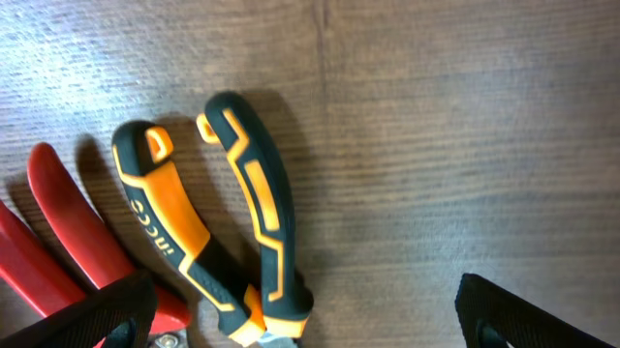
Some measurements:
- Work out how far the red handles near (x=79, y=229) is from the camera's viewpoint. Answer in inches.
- 4.7 in
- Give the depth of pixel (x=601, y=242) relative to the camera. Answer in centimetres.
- 13.5 cm
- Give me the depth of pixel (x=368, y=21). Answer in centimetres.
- 10.9 cm
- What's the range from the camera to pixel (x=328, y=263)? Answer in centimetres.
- 14.1 cm
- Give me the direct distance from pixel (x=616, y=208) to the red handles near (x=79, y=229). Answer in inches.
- 8.5 in
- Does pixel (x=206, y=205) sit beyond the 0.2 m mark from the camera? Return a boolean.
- False
